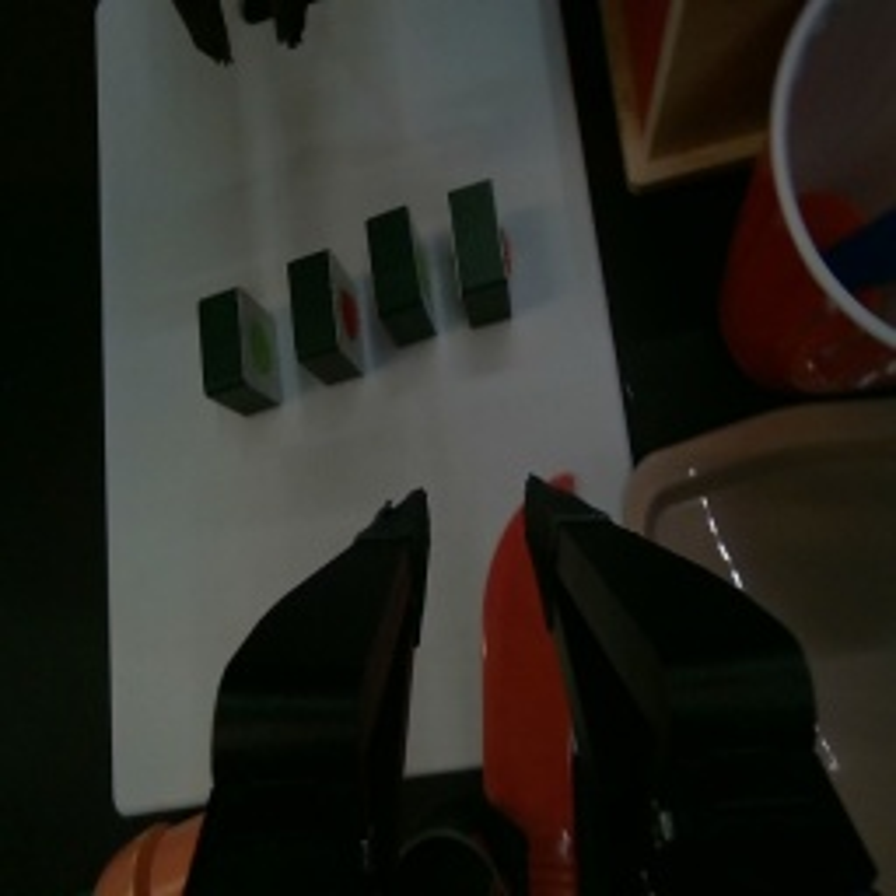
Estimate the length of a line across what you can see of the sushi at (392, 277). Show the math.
Real size ≈ 2.0 cm
Opposite edges: (375, 282), (419, 272)
Size in pixels = √((419 − 375)² + (282 − 272)²) = 45 px
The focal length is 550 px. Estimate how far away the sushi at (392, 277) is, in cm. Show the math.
Depth = focal length × real size / size in pixels = 550 × 2.0 / 45 = 24.4 cm
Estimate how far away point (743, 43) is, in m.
0.203
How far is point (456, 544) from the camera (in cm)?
25.5
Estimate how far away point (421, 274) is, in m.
0.247
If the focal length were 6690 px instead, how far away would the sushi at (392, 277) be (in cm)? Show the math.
Depth = focal length × real size / size in pixels = 6690 × 2.0 / 45 = 297.3 cm
